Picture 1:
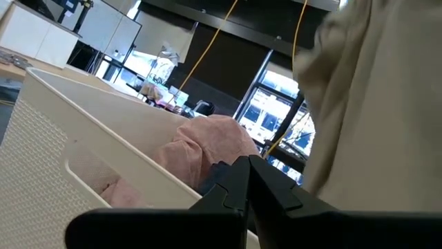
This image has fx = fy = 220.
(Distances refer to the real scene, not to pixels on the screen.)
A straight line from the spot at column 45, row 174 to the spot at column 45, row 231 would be 1.8 in long.
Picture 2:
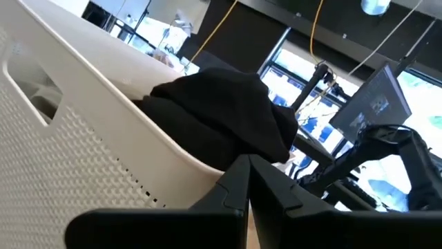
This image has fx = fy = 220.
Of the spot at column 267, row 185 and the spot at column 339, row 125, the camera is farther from the spot at column 339, row 125.
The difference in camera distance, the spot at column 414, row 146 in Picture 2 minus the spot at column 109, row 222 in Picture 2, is 16.2 in.
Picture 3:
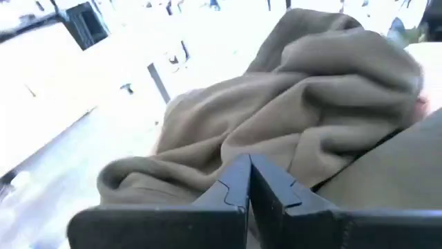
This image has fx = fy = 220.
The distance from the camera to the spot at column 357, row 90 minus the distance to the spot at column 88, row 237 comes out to 6.6 in.
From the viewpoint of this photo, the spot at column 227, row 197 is 2.5 in away.
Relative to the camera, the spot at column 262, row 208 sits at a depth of 3.1 in.
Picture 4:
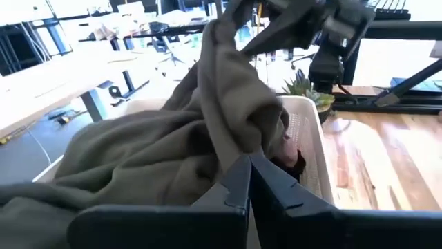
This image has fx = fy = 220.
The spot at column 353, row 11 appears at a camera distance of 8.1 in.
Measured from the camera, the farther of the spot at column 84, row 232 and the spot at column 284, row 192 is the spot at column 284, row 192.
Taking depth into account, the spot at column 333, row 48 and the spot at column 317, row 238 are 9.9 in apart.
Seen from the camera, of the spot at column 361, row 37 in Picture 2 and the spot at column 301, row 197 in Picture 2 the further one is the spot at column 361, row 37 in Picture 2.
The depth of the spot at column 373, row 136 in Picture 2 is 21.9 in.
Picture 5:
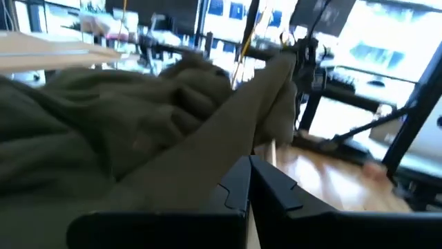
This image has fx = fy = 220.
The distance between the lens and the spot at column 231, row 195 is 2.6 in.
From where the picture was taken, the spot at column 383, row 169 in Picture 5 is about 29.4 in away.
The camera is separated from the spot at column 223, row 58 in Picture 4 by 7.7 in.
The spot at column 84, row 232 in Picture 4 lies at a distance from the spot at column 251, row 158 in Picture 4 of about 2.8 in.
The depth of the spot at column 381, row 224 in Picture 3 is 1.3 in.
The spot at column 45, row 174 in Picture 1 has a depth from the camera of 7.4 in.
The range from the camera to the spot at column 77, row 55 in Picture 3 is 42.3 in.
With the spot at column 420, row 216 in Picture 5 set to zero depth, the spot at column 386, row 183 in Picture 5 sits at 27.0 in.
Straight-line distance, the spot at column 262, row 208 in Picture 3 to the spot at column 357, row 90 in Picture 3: 7.0 in.
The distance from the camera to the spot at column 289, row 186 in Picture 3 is 2.8 in.
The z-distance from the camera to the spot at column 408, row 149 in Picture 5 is 28.9 in.
